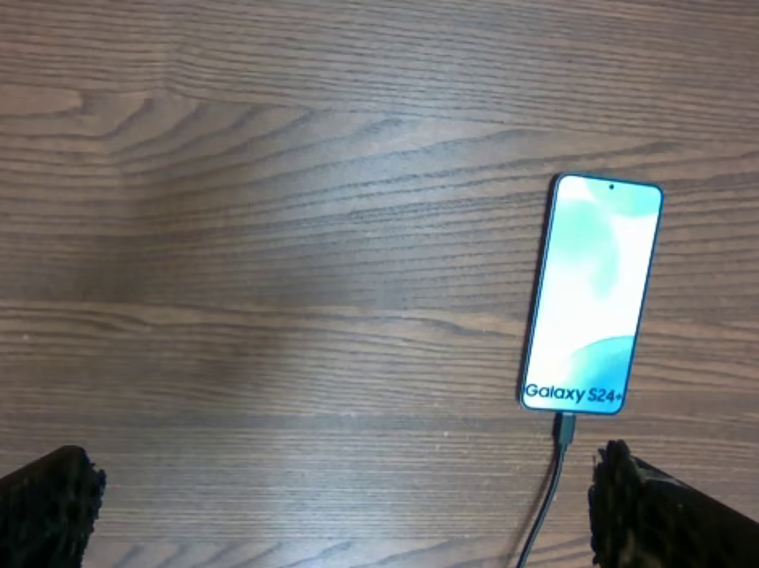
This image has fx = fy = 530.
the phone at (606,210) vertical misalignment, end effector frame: down by 0.029 meters
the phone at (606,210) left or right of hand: right
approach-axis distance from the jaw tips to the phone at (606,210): 0.255 meters
